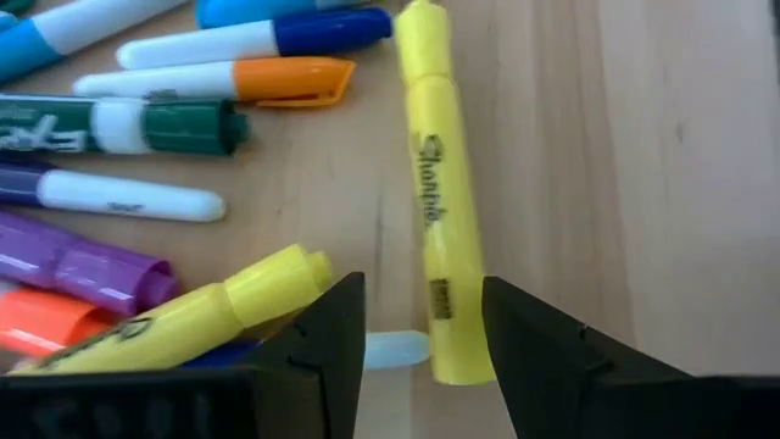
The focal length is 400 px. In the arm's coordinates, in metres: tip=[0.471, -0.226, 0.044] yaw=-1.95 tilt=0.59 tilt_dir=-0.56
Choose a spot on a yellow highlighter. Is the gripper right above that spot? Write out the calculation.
Yellow highlighter: pixel (438, 196)
Where the gripper would land: (426, 293)
Error right in the image ≈ 0.003 m
Error up in the image ≈ 0.028 m
Image right, in the arm's axes = (cos(yaw), sin(yaw)) = (cos(-1.95), sin(-1.95)) = (-0.370, -0.929)
Image up, in the arm's axes = (-sin(yaw), cos(yaw)) = (0.929, -0.370)
Move = error right × image right + error up × image up = 0.003 × (-0.370, -0.929) + 0.028 × (0.929, -0.370) = (0.025, -0.013) m
Target = tip + move = (0.471, -0.226) + (0.025, -0.013) = (0.496, -0.239) m
Length of the move = √(0.025² + (-0.013)²) = 0.028 m
Lined up (within 0.02 m)? 0.028 ≥ 0.02, so no
